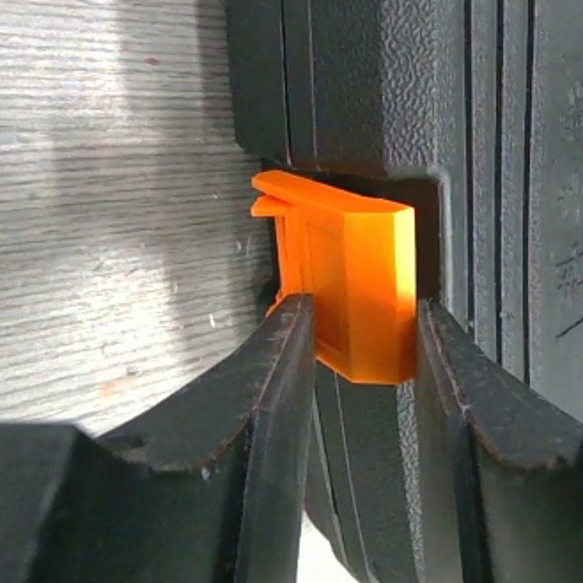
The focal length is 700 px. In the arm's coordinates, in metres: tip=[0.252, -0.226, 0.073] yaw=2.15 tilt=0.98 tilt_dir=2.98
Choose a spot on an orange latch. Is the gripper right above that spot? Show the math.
Orange latch: at (344, 241)
Where the gripper would land: (211, 259)
Error right in the image ~ -0.010 m (as if seen from straight overhead; perspective puts the point's pixel right of the landing spot)
Error up in the image ~ 0.017 m
Image right, in the arm's axes = (cos(yaw), sin(yaw)) = (cos(2.15), sin(2.15)) = (-0.547, 0.837)
Image up, in the arm's axes = (-sin(yaw), cos(yaw)) = (-0.837, -0.547)
Move = error right * image right + error up * image up = -0.010 * (-0.547, 0.837) + 0.017 * (-0.837, -0.547) = (-0.009, -0.018) m
Goal = tip + move = (0.252, -0.226) + (-0.009, -0.018) = (0.243, -0.244) m
Length of the move = sqrt((-0.009)**2 + (-0.018)**2) = 0.02012 m
Lined up (within 0.02 m)? 0.02012 >= 0.02, so no
